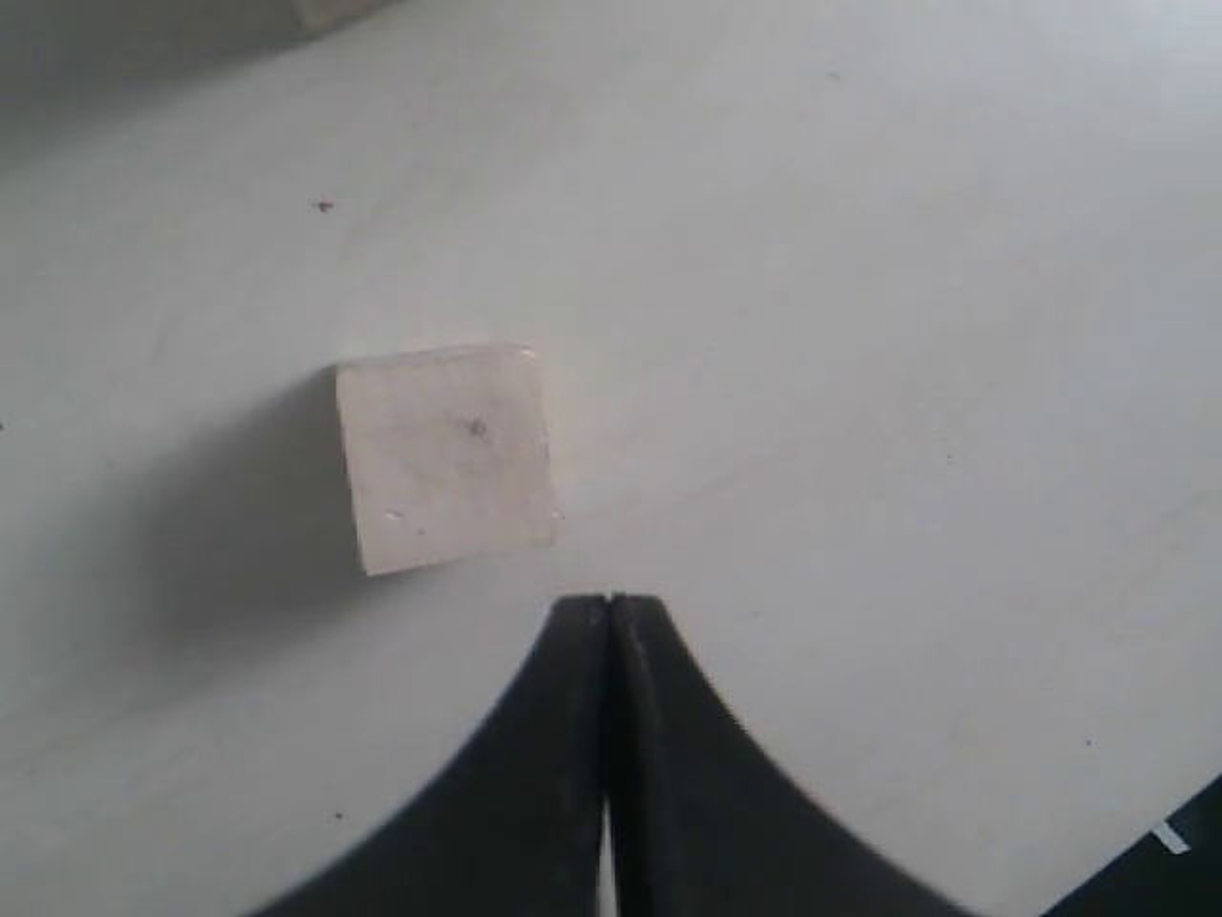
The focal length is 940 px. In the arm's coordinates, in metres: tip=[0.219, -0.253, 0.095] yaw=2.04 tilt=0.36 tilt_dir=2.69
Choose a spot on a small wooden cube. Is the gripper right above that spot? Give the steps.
Small wooden cube: at (443, 425)
Going straight down, the gripper lands at: (514, 527)
Offset right in the picture: about -0.013 m
Offset up in the picture: about 0.021 m
Picture right, in the arm's axes = (cos(yaw), sin(yaw)) = (cos(2.04), sin(2.04)) = (-0.452, 0.892)
Picture up, in the arm's axes = (-sin(yaw), cos(yaw)) = (-0.892, -0.452)
Move = offset right * picture right + offset up * picture up = -0.013 * (-0.452, 0.892) + 0.021 * (-0.892, -0.452) = (-0.013, -0.021) m
Goal = tip + move = (0.219, -0.253) + (-0.013, -0.021) = (0.206, -0.274) m
Length of the move = sqrt((-0.013)^2 + (-0.021)^2) = 0.025 m
Lined up (within 0.02 m)? 0.025 >= 0.02, so no
